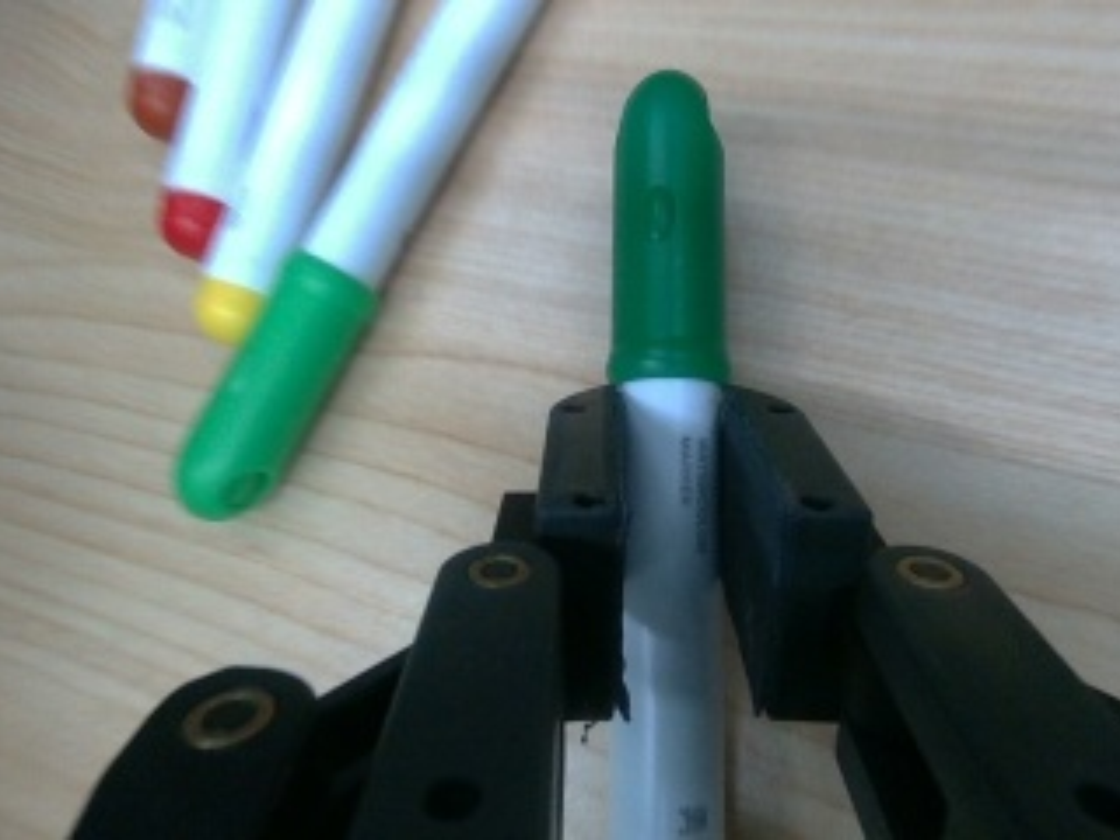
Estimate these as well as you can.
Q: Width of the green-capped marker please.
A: 1.4 cm
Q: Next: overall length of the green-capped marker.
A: 4.1 cm
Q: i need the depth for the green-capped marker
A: 9.6 cm
